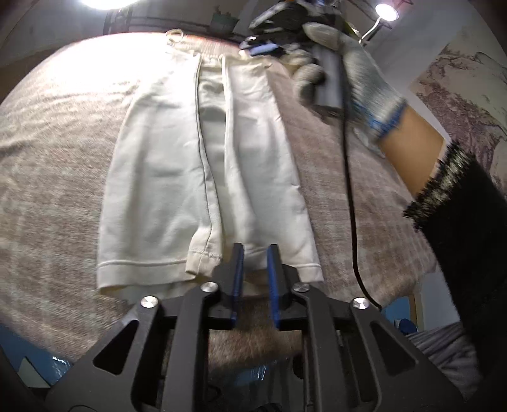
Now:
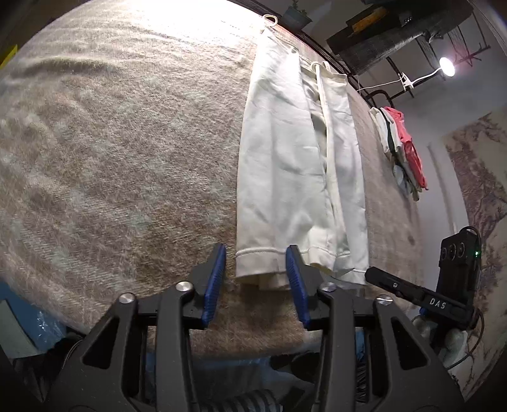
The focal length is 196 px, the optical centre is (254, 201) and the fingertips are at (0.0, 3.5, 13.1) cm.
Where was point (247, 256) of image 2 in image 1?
[98, 271]
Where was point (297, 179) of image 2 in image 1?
[175, 182]
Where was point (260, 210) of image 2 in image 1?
[111, 226]
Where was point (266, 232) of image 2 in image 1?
[114, 246]
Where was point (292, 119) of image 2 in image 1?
[174, 122]
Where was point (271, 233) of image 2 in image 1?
[122, 246]
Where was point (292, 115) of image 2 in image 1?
[175, 118]
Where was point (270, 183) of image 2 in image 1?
[126, 196]
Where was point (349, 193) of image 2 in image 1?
[269, 174]
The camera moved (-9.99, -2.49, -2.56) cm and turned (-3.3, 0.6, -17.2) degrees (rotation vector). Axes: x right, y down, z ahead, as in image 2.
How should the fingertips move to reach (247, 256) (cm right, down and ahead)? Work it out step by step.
In image 1: (98, 271)
Lens distortion: too large to triangulate
Depth ≈ 11.7 cm
Right of the camera = (x - centre x) · depth / focal length = (247 - 254) · 11.7 / 196 = -0.4 cm
Down from the camera = (y - centre y) · depth / focal length = (256 - 201) · 11.7 / 196 = 3.3 cm
Offset = (right, down, depth) - fingertips = (-0.4, 3.3, 11.7) - (0.0, 3.5, 13.1) = (-0.4, -0.2, -1.4) cm
If I closed now, would that point be between the fingertips? yes
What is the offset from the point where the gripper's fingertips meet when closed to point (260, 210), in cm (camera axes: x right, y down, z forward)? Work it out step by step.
In image 1: (111, 226)
Lens distortion: too large to triangulate
Depth ≈ 13.5 cm
Right of the camera = (x - centre x) · depth / focal length = (260 - 254) · 13.5 / 196 = 0.4 cm
Down from the camera = (y - centre y) · depth / focal length = (210 - 201) · 13.5 / 196 = 0.6 cm
Offset = (right, down, depth) - fingertips = (0.4, 0.6, 13.5) - (0.0, 3.5, 13.1) = (0.4, -2.9, 0.4) cm
If I closed now, would that point be between the fingertips? no
